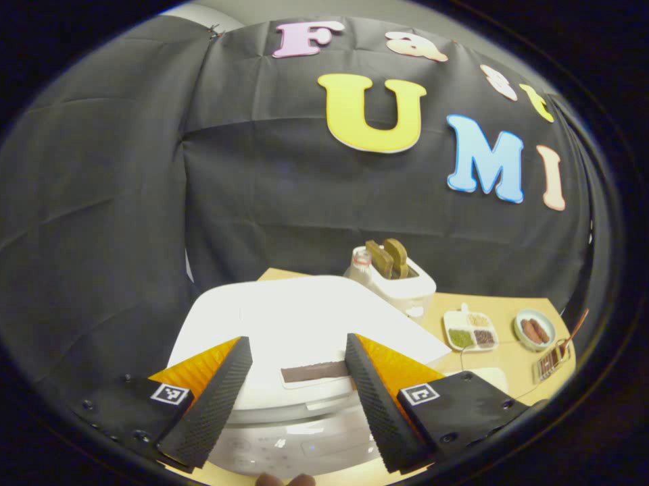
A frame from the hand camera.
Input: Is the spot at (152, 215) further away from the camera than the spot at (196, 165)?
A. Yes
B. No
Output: B
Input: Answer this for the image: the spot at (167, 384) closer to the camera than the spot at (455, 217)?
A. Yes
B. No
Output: A
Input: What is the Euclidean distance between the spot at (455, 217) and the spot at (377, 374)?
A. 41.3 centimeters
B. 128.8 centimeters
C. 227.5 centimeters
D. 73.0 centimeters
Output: D
